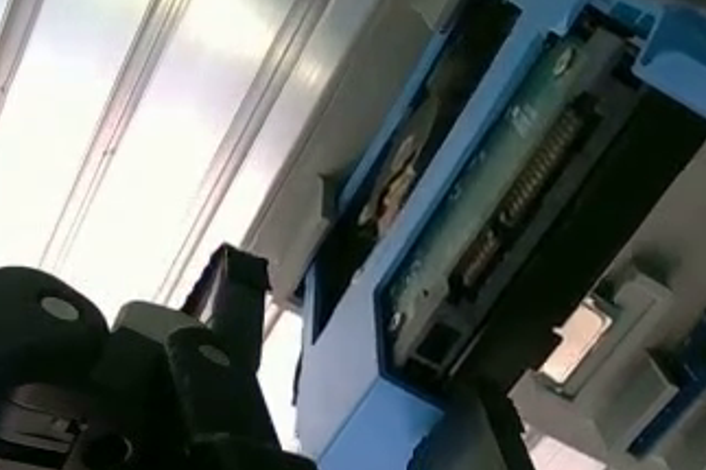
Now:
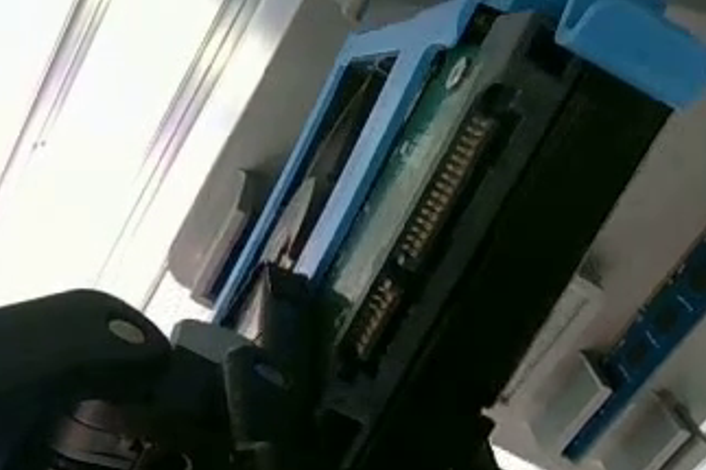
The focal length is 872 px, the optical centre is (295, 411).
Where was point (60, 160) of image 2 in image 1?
[131, 169]
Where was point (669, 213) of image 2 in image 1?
out of view
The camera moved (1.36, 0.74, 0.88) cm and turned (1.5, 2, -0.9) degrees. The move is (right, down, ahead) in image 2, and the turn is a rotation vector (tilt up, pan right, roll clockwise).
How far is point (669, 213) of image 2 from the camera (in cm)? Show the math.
In image 1: out of view, so can't triangulate
Depth ≈ 29.3 cm
